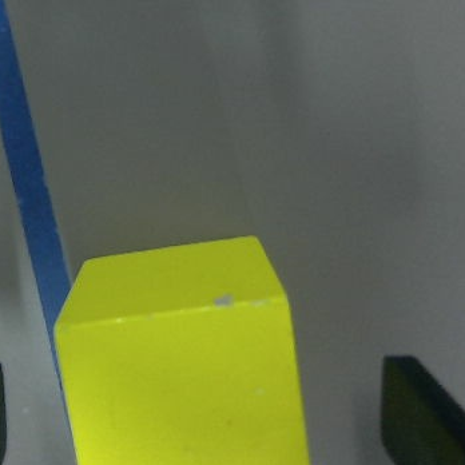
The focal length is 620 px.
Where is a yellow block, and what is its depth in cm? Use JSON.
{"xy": [177, 365], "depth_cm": 13.3}
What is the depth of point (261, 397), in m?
0.133
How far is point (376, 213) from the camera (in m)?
0.177
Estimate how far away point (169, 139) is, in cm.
17.8
